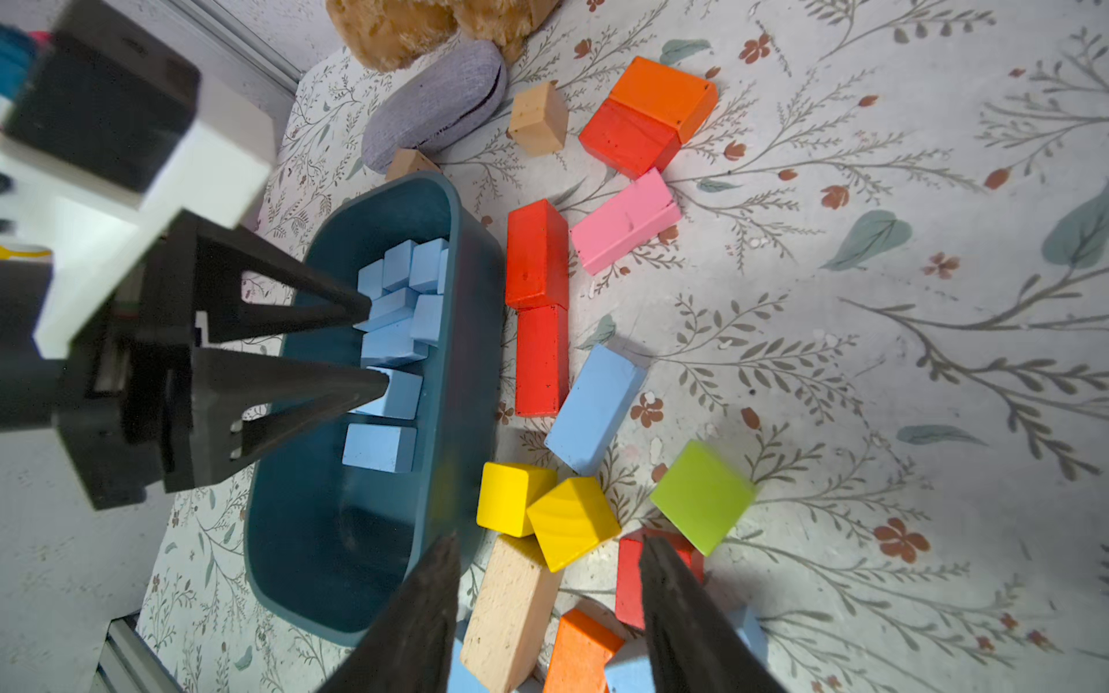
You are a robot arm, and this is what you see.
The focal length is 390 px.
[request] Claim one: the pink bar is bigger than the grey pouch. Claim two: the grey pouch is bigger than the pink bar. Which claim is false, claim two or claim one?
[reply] claim one
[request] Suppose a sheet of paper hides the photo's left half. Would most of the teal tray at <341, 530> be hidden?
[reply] yes
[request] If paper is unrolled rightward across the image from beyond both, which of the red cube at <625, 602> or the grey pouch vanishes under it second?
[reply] the red cube
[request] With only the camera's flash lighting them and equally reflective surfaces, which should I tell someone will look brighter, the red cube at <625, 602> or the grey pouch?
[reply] the red cube
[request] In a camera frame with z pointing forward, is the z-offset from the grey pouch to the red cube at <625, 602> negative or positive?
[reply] negative
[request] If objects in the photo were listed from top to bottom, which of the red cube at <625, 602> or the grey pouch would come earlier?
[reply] the grey pouch
